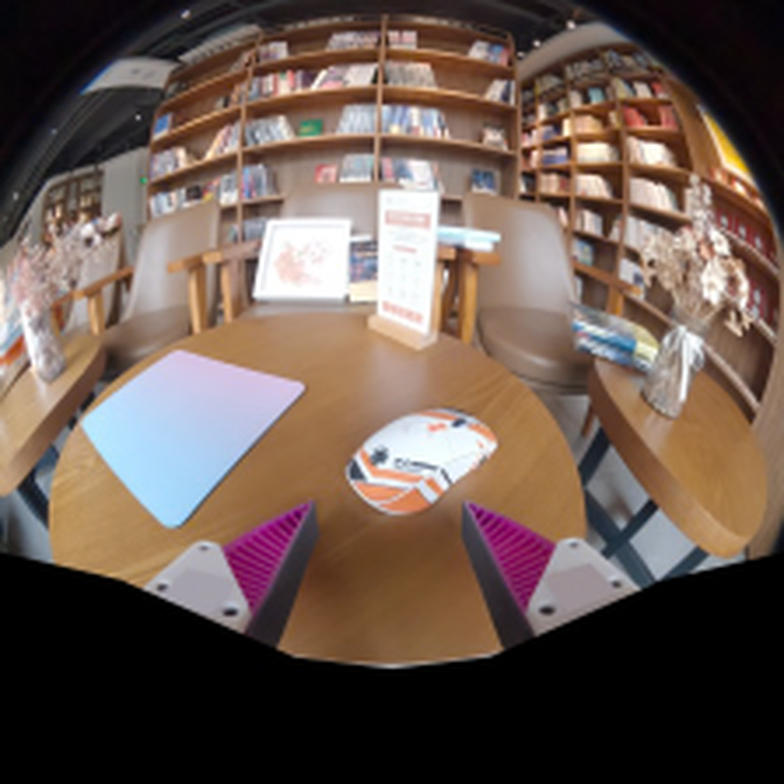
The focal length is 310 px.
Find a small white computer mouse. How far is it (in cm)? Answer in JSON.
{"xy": [411, 460], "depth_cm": 20.4}
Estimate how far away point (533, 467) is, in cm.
24.4
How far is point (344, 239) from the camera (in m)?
0.869
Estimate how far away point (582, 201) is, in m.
2.051
